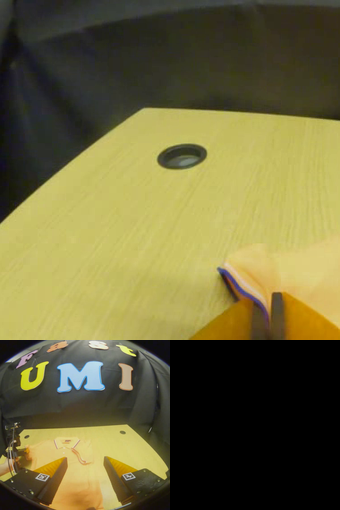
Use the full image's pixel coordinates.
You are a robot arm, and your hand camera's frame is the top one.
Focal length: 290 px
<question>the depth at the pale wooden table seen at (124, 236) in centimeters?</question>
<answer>The pale wooden table seen at (124, 236) sits 21.5 centimeters from the camera.</answer>
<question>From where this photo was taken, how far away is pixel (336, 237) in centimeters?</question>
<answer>The distance from the camera to pixel (336, 237) is 17.3 centimeters.</answer>
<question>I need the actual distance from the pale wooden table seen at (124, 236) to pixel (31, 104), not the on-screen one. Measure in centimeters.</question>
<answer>The straight-line distance between the pale wooden table seen at (124, 236) and pixel (31, 104) is 57.6 centimeters.</answer>
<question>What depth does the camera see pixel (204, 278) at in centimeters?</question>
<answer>The distance between the camera and pixel (204, 278) comes out to 16.7 centimeters.</answer>
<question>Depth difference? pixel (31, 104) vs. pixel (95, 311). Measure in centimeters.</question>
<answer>Behind pixel (95, 311), at a greater camera distance, sits pixel (31, 104), by 47.9 centimeters.</answer>
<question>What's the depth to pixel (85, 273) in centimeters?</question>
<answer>The distance between the camera and pixel (85, 273) comes out to 18.7 centimeters.</answer>
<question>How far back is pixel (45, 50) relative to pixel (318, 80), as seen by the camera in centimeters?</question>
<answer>Subtracting the depth of pixel (318, 80) from that of pixel (45, 50) gives 21.3 centimeters.</answer>
